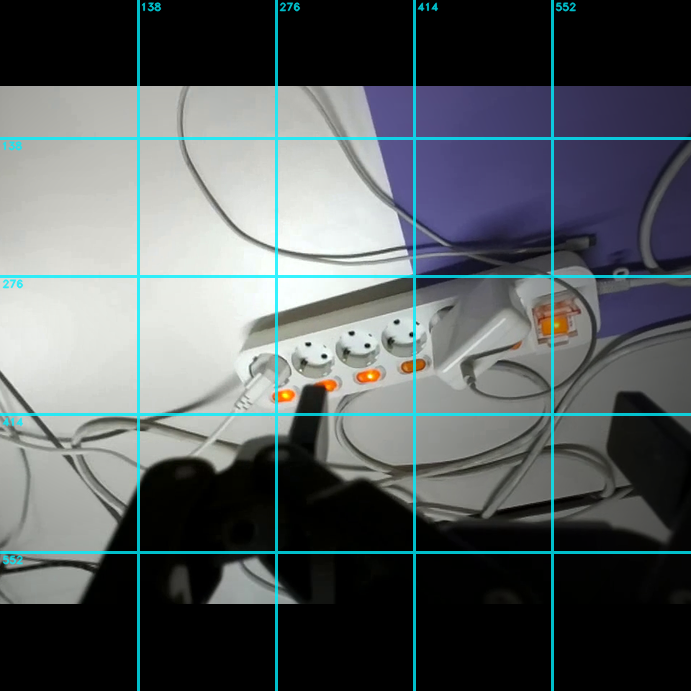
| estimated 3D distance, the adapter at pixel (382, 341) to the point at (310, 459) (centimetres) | 34.6 |
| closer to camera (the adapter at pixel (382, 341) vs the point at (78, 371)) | adapter at pixel (382, 341) |
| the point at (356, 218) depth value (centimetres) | 44.1 |
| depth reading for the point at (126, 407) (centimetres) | 57.5 |
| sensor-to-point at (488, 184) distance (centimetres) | 41.5 |
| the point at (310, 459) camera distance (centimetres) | 11.5 |
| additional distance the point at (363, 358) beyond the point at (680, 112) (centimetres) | 10.4 |
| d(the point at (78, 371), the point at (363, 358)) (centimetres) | 30.0 |
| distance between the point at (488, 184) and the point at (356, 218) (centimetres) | 11.0 |
